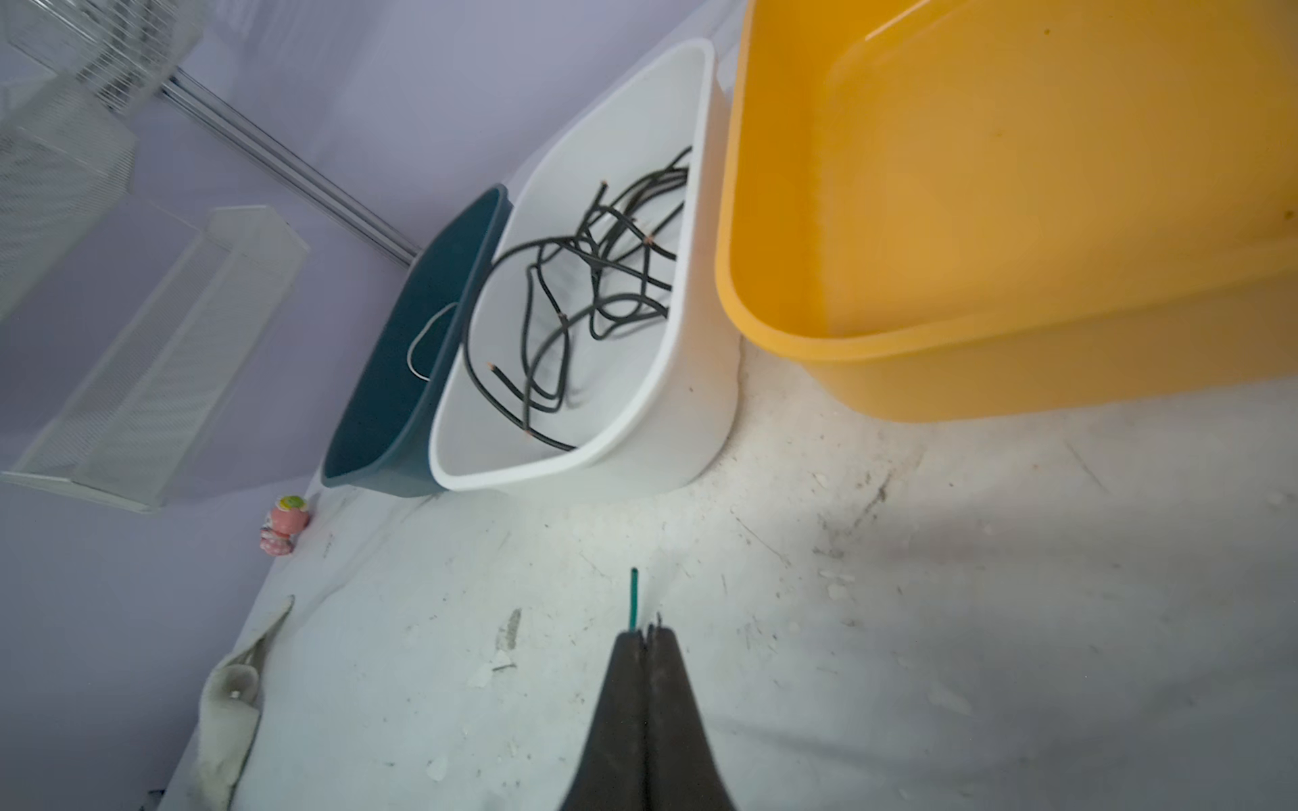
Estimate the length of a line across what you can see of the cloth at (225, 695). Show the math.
Actual size ≈ 4.7 cm
Edge pixels: (203, 689), (255, 705)
Size in pixels = √((255 - 203)² + (705 - 689)²) = 54 px
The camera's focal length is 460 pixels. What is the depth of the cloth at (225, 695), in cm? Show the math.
Depth = focal length · actual size / size in pixels = 460 · 4.7 / 54 = 40.0 cm
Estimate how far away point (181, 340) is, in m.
0.455
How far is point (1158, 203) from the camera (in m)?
0.134
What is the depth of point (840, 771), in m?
0.126
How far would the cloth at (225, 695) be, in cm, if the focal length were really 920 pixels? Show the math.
Depth = focal length · actual size / size in pixels = 920 · 4.7 / 54 = 80.1 cm
